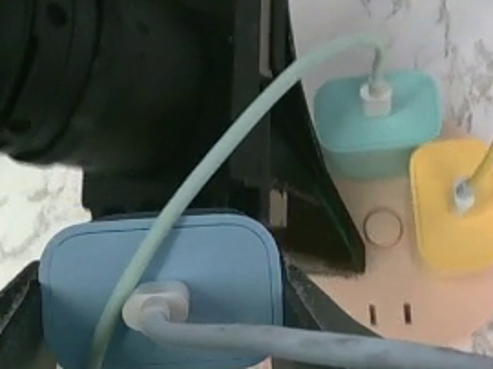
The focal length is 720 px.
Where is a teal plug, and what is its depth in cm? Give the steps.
Pixel: (366, 147)
Opposite edges: (318, 133), (440, 119)
Size in pixels = √((440 − 318)² + (133 − 119)²) = 123 px
Physical size ≈ 4.1 cm
Distance = focal length × physical size ÷ size in pixels = 720 × 4.1 ÷ 123 = 24.0 cm
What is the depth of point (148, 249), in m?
0.126
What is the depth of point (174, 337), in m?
0.115
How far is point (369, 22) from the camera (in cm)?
33.0
